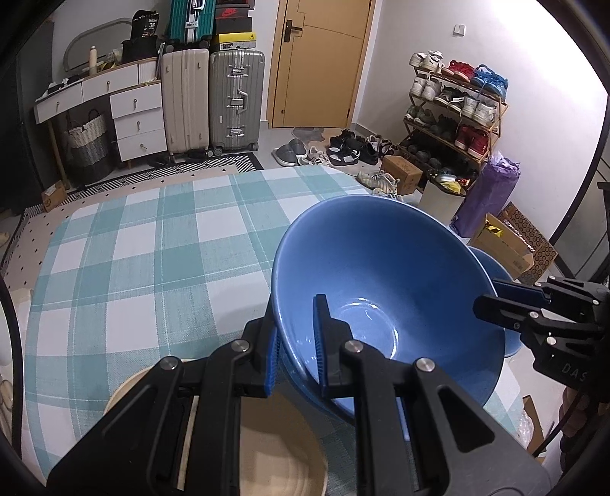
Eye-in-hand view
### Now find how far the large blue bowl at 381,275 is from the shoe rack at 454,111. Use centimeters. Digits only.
178.4

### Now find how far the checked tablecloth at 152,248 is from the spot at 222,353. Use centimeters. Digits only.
40.6

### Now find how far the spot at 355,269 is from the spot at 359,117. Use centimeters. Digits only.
315.9

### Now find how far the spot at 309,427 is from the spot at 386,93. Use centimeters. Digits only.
297.8

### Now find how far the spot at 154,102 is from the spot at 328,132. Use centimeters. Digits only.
196.6

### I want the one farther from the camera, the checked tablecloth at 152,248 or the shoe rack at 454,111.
shoe rack

